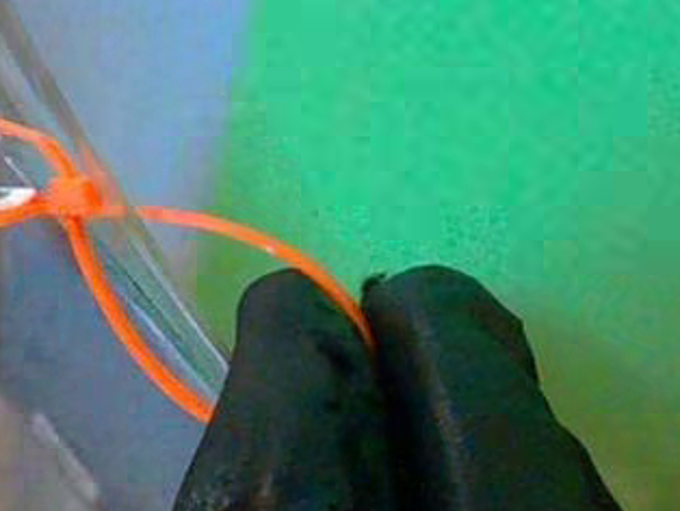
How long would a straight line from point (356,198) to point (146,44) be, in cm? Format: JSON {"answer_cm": 8.5}
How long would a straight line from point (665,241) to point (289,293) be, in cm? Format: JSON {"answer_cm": 4.5}
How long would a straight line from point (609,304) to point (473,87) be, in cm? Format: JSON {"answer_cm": 3.6}
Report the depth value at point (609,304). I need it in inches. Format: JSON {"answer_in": 4.3}
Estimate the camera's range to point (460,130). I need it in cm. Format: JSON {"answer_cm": 12.5}
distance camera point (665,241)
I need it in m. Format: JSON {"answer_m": 0.103}
